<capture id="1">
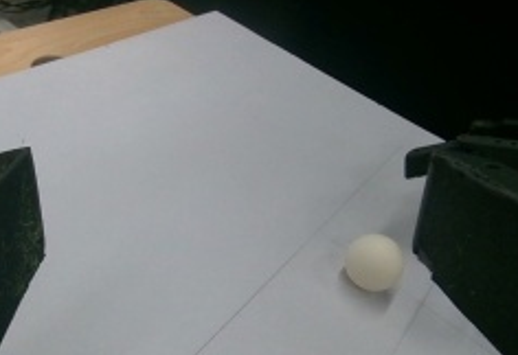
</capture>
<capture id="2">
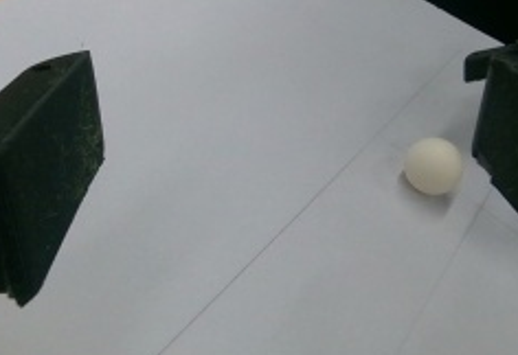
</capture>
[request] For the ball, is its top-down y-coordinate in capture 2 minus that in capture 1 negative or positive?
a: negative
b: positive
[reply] a
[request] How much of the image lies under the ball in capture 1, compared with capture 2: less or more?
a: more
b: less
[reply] b
